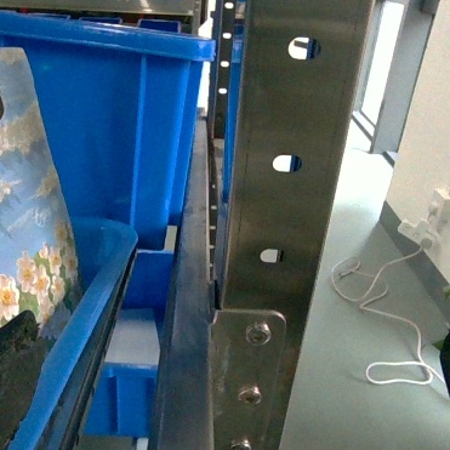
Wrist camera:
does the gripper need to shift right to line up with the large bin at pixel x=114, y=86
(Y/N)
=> N
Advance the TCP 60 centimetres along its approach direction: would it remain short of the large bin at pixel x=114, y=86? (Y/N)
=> N
